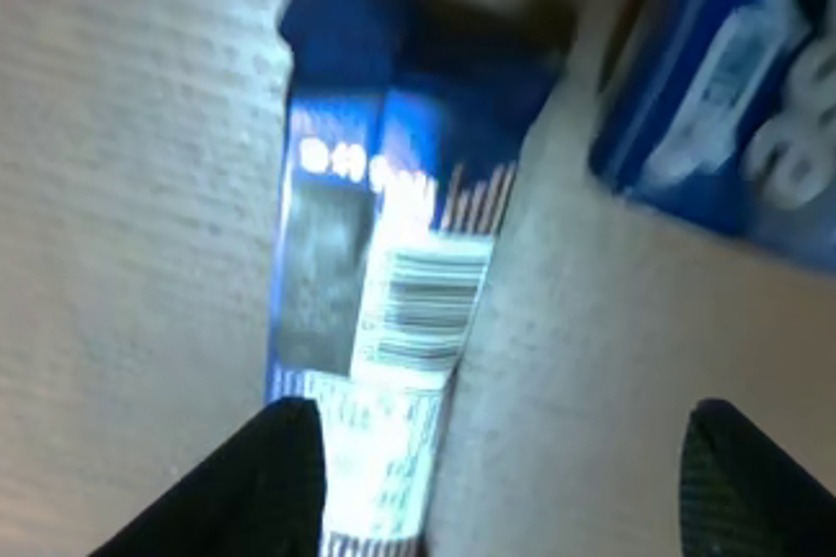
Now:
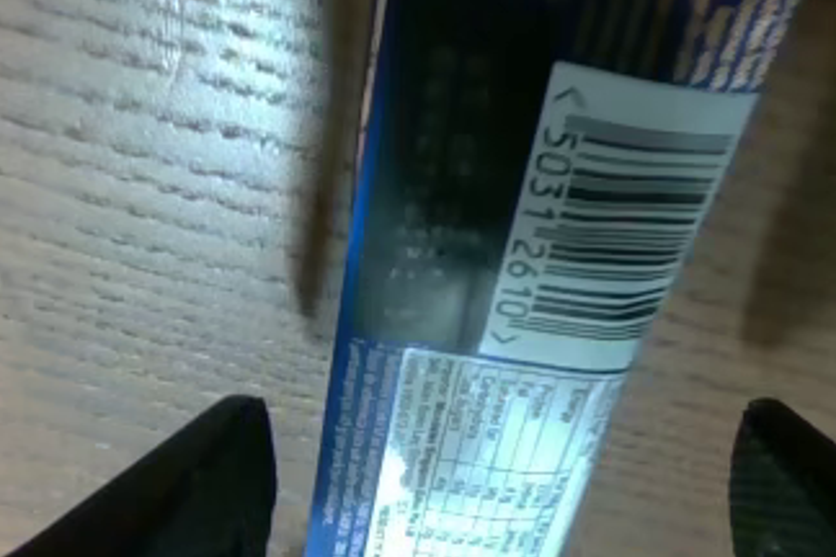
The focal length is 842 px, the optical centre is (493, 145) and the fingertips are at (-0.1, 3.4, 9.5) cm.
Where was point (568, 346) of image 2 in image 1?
[404, 374]
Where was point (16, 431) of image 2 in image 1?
[74, 416]
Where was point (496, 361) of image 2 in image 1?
[361, 381]
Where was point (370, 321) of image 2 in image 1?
[284, 356]
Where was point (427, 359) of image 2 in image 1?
[320, 378]
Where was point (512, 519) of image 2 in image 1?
[383, 484]
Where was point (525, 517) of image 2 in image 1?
[391, 483]
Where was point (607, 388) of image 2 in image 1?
[431, 400]
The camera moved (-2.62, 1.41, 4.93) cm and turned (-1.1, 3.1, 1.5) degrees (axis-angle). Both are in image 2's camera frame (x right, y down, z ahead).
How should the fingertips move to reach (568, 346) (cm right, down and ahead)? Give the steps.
In image 1: (404, 374)
Lens distortion: small
Corrected for the turn = (404, 374) rotated by (1.1, -3.1, -1.5) degrees = (364, 361)
Shift in x = 364 - 568 = -204 px
Pixels from centre = 364 - 493 = -129 px
Depth = (focal length * move right - pixels from centre * move ahead) / shift = (842 * (-2.62) - (-129) * 4.93) / (-204) = (-2206.04 - (-635.97)) / (-204) = -1570.07 / (-204) = 7.7 cm
Right of the camera = (x - centre x) * depth / focal length = (568 - 493) * 7.7 / 842 = 0.7 cm
Down from the camera = (y - centre y) * depth / focal length = (346 - 145) * 7.7 / 842 = 1.8 cm
From the fingertips = (right, down, depth) - fingertips = (0.7, 1.8, 7.7) - (-0.1, 3.4, 9.5) = (0.8, -1.6, -1.8) cm
If I closed now, would that point be between the fingertips? no
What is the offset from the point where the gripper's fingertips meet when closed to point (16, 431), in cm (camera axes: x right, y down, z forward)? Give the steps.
In image 1: (74, 416)
Lens distortion: small, but the parallax is too slight for a reliable depth
Depth ≈ 12.0 cm
Right of the camera = (x - centre x) * depth / focal length = (16 - 493) * 12.0 / 842 = -6.8 cm
Down from the camera = (y - centre y) * depth / focal length = (431 - 145) * 12.0 / 842 = 4.1 cm
From the fingertips = (right, down, depth) - fingertips = (-6.8, 4.1, 12.0) - (-0.1, 3.4, 9.5) = (-6.7, 0.7, 2.5) cm
If I closed now, would that point be between the fingertips? no
